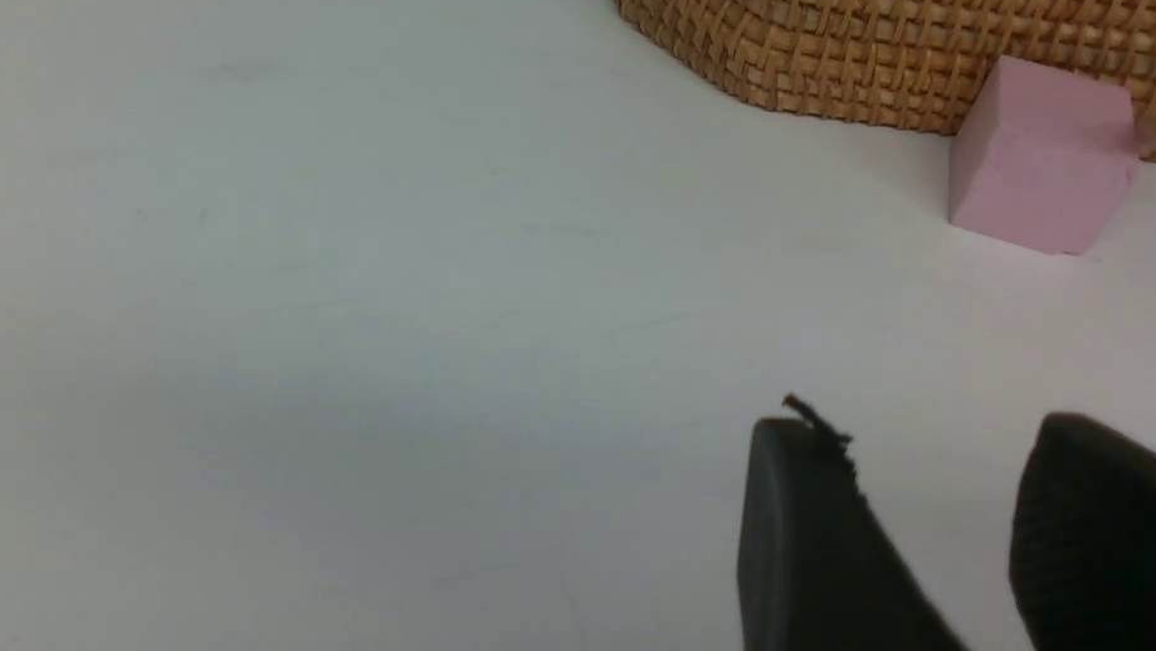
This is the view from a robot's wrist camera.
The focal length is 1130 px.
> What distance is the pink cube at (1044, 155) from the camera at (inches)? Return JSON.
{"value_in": 11.1}
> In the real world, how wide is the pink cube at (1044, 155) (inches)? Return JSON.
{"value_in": 1.8}
